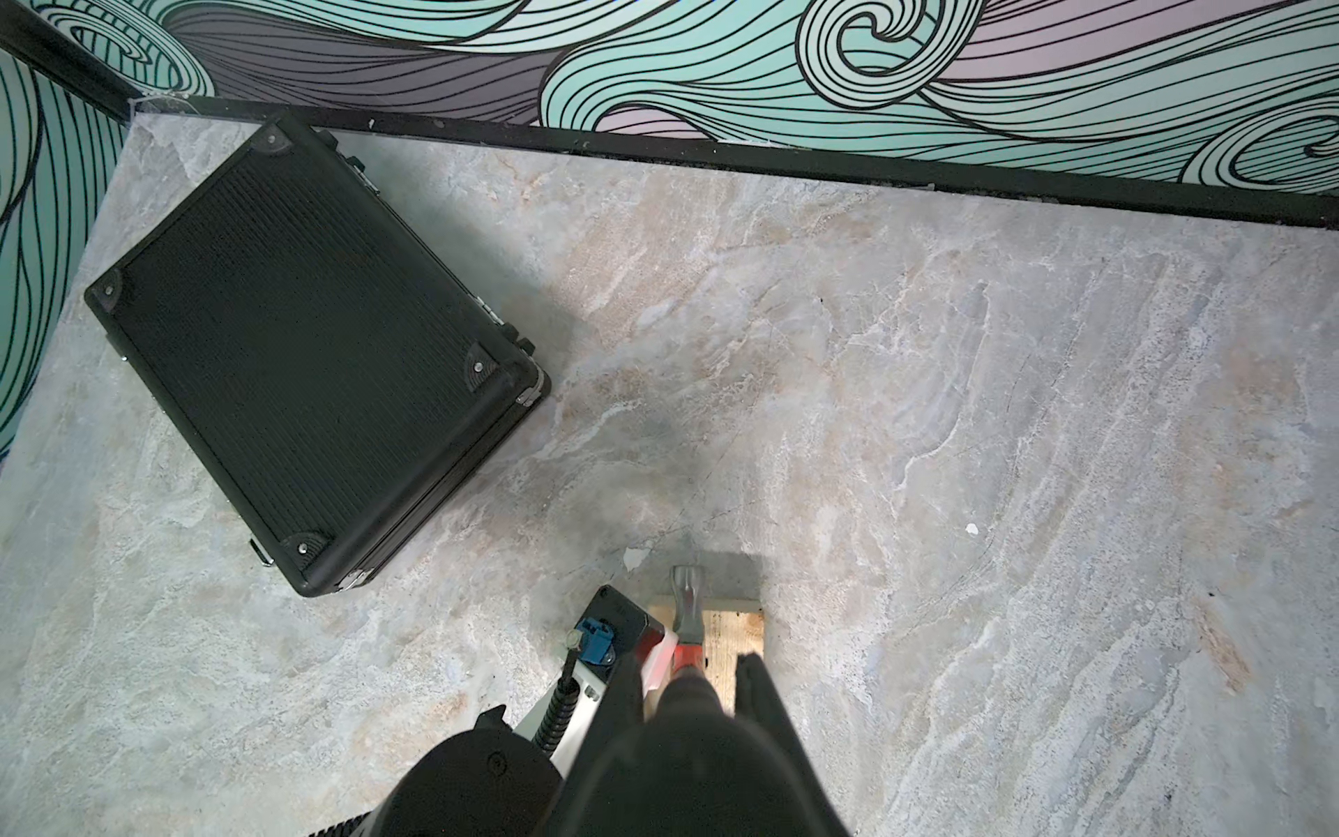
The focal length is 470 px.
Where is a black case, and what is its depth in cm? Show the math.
Position in the image: (341, 381)
Edge pixels: (171, 214), (442, 501)
Span in pixels = sqrt((442 - 171)**2 + (501 - 214)**2) = 395 px
Actual span ~ 30.4 cm
Depth = focal length * actual span / span in pixels = 470 * 30.4 / 395 = 36.2 cm
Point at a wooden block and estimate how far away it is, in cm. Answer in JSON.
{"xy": [732, 617], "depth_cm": 31.6}
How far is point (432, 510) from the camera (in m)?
0.36
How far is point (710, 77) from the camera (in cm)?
38.2
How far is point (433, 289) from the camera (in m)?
0.34
